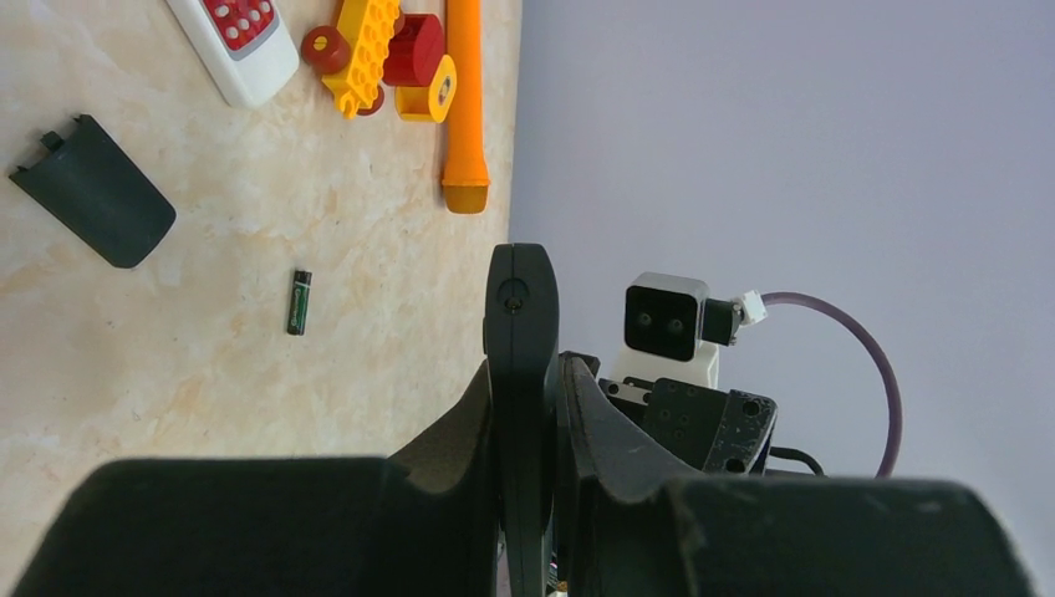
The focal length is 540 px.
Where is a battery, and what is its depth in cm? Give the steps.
Pixel: (301, 276)
Opposite edges: (294, 335), (303, 271)
Apparent size = sqrt((303 - 294)^2 + (335 - 271)^2) = 65 px
True size ≈ 4.3 cm
Depth = focal length * true size / apparent size = 540 * 4.3 / 65 = 35.7 cm
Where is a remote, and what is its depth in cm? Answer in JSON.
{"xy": [235, 31], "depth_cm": 26.3}
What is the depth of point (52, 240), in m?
0.212
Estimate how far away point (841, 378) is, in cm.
77.2
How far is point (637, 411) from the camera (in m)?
0.284
